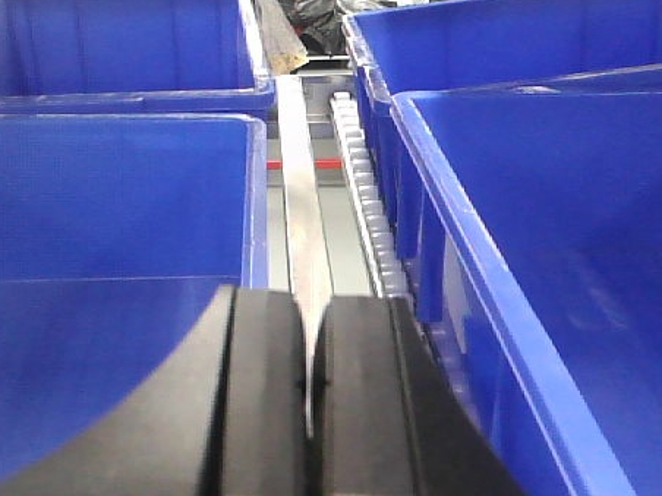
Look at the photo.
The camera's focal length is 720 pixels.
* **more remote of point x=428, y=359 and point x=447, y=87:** Point x=447, y=87.
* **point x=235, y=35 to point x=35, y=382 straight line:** 64.3 cm.
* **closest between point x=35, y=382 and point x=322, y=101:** Point x=35, y=382.
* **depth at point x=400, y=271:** 72.2 cm.
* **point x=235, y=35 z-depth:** 103.0 cm.
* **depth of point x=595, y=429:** 30.9 cm.
